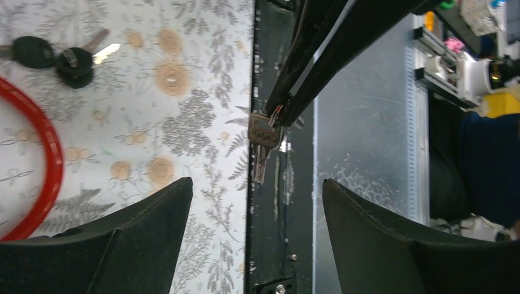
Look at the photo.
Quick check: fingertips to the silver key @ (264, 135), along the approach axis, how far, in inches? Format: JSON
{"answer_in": 0.3}

